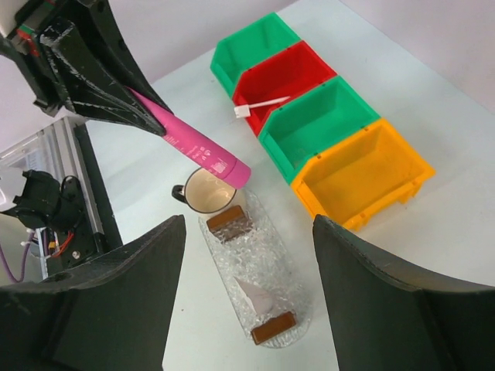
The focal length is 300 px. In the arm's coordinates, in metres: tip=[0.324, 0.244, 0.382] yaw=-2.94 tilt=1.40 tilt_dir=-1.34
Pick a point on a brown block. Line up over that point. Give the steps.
Brown block: at (281, 324)
Spot straight below the gripper: (296, 311)
Gap right in the image ≈ -0.015 m
Gap up in the image ≈ -0.023 m
Image right, in the arm's axes = (cos(yaw), sin(yaw)) = (cos(-2.94), sin(-2.94)) = (-0.980, -0.200)
Image up, in the arm's axes = (-sin(yaw), cos(yaw)) = (0.200, -0.980)
Move = gap right × image right + gap up × image up = -0.015 × (-0.980, -0.200) + (-0.023) × (0.200, -0.980) = (0.010, 0.026) m
New position = tip + move = (0.324, 0.244) + (0.010, 0.026) = (0.334, 0.270) m
Length of the move = √(0.010² + 0.026²) = 0.028 m
Lined up to begin with (within 0.02 m)? 0.028 ≥ 0.02, so no
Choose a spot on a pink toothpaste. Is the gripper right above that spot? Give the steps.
Pink toothpaste: at (196, 146)
Spot straight below the gripper: (296, 311)
Gap right in the image ≈ -0.069 m
Gap up in the image ≈ 0.121 m
Image right, in the arm's axes = (cos(yaw), sin(yaw)) = (cos(-2.94), sin(-2.94)) = (-0.980, -0.200)
Image up, in the arm's axes = (-sin(yaw), cos(yaw)) = (0.200, -0.980)
Move = gap right × image right + gap up × image up = -0.069 × (-0.980, -0.200) + 0.121 × (0.200, -0.980) = (0.092, -0.105) m
New position = tip + move = (0.324, 0.244) + (0.092, -0.105) = (0.416, 0.139) m
Length of the move = √(0.092² + (-0.105)²) = 0.140 m
Lined up (within 0.02 m)? 0.140 ≥ 0.02, so no
